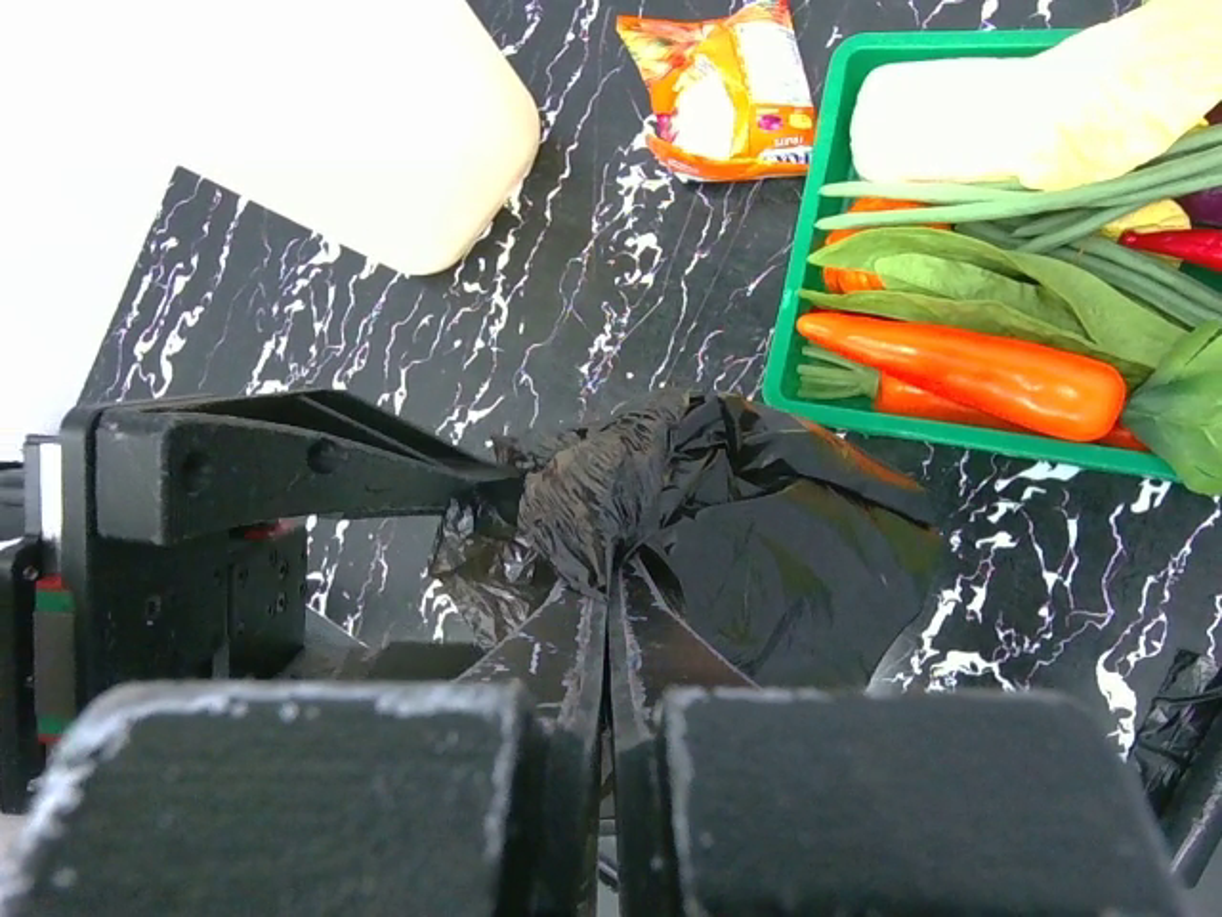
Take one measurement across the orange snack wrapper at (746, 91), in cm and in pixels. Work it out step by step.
True size ~ 11.4 cm
Endpoints: (652, 102), (808, 85)
Apparent size = sqrt((808 - 652)**2 + (102 - 85)**2) = 157 px
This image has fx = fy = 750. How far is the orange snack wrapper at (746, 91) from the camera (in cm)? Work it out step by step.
Depth = focal length * true size / apparent size = 750 * 11.4 / 157 = 54.5 cm
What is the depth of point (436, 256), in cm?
60.2
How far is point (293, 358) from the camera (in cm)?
67.8
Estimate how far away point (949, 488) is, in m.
0.47
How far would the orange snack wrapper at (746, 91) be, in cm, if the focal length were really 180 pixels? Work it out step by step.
Depth = focal length * true size / apparent size = 180 * 11.4 / 157 = 13.1 cm
